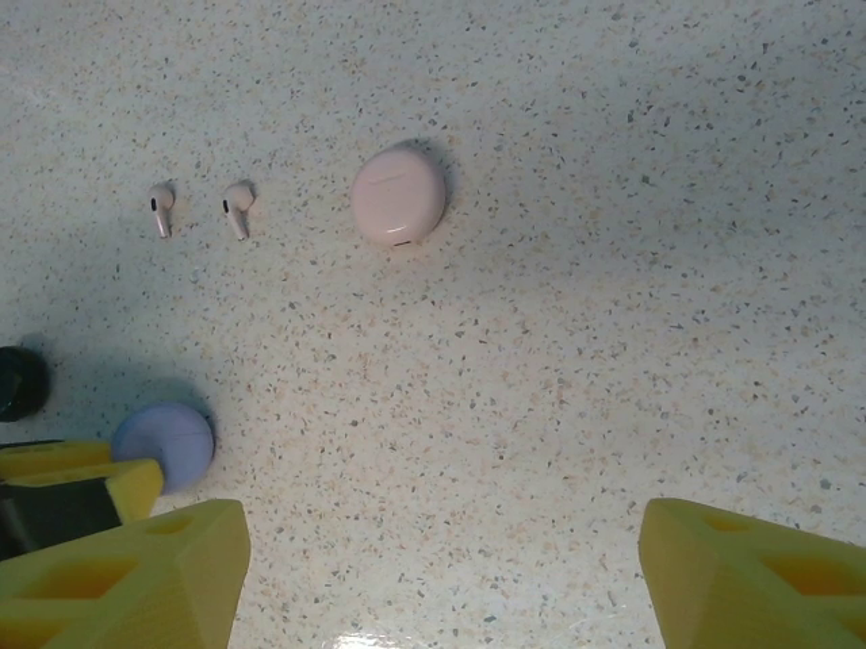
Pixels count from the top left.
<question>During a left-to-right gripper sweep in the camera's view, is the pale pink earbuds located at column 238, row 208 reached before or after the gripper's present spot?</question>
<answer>before</answer>
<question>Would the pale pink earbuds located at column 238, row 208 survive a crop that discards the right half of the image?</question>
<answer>yes</answer>
